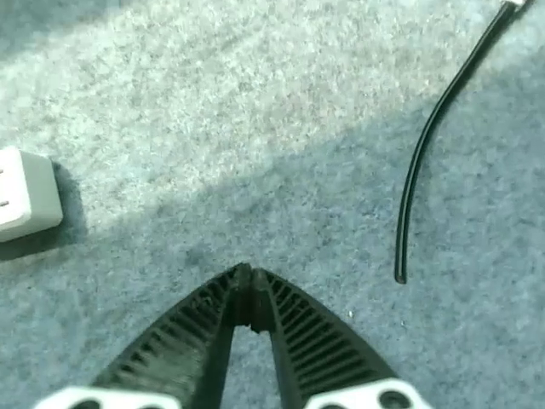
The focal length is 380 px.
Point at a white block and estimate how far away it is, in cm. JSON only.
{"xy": [26, 200], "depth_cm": 13.7}
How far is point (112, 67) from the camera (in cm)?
16.2
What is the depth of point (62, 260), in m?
0.151
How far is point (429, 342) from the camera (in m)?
0.145
